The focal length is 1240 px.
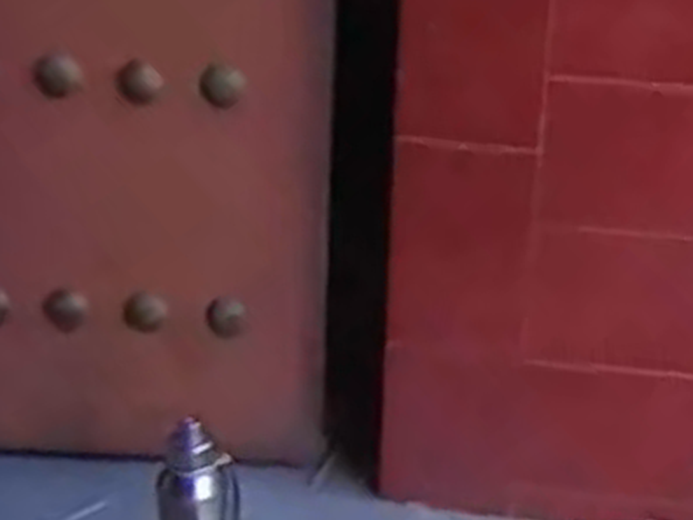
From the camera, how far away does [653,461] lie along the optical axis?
178.8 centimetres

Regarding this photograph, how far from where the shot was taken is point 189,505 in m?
1.528

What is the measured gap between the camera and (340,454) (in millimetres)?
2169

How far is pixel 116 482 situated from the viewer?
6.365ft

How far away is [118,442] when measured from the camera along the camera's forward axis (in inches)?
84.41
